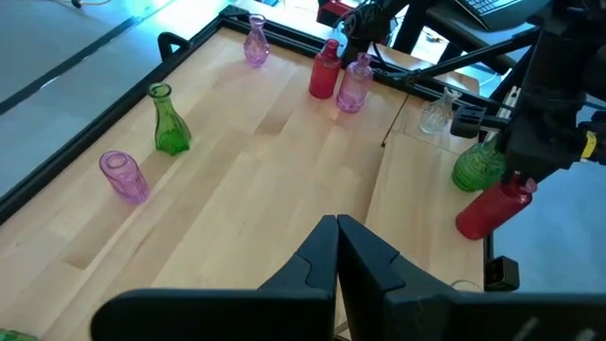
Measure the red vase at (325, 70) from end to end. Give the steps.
Physical size ≈ 13.0 cm
Opposite edges: (320, 98), (332, 38)
Apparent size = √((332 − 320)² + (98 − 38)²) = 61 px
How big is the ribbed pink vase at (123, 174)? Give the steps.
Physical size ≈ 9.2 cm
Opposite edges: (108, 151), (142, 202)
Apparent size = √((142 − 108)² + (202 − 151)²) = 61 px
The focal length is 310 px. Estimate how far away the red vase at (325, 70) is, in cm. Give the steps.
Depth = focal length × physical size / apparent size = 310 × 13.0 / 61 = 66.1 cm
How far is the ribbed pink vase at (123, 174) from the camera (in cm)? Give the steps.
Depth = focal length × physical size / apparent size = 310 × 9.2 / 61 = 46.8 cm
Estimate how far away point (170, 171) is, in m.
0.54
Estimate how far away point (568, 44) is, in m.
0.29
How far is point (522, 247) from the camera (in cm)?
157.3
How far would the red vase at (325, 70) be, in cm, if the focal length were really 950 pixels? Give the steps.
Depth = focal length × physical size / apparent size = 950 × 13.0 / 61 = 202.5 cm
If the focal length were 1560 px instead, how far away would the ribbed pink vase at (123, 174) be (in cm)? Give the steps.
Depth = focal length × physical size / apparent size = 1560 × 9.2 / 61 = 235.3 cm
